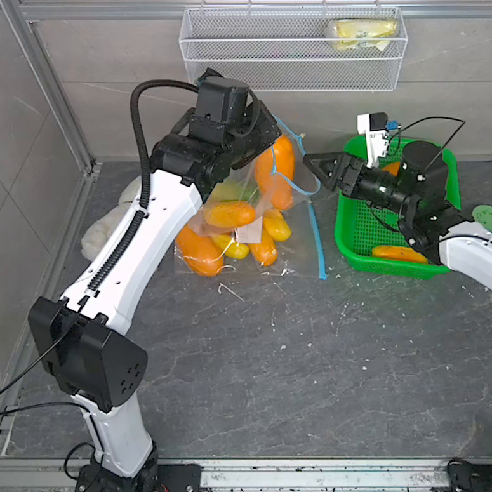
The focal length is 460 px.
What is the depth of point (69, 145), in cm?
119.7
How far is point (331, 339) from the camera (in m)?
0.916
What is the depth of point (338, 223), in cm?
98.0
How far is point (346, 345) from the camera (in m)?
0.908
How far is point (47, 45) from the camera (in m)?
1.015
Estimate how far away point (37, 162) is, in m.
1.021
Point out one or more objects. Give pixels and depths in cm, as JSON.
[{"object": "yellow packet in wire basket", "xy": [342, 28], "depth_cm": 87.1}]
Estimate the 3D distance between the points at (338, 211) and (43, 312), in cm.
64.6
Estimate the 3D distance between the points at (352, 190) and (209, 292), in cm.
42.3
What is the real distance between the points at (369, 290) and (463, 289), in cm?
20.2
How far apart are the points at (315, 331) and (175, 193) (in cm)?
52.1
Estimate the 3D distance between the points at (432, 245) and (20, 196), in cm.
81.2
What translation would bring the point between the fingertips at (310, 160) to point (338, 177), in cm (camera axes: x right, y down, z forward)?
3.8, 3.2, -8.3
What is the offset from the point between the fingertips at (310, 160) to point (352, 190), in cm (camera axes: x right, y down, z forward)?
6.1, 5.3, -7.2
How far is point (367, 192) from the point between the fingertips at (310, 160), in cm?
12.2
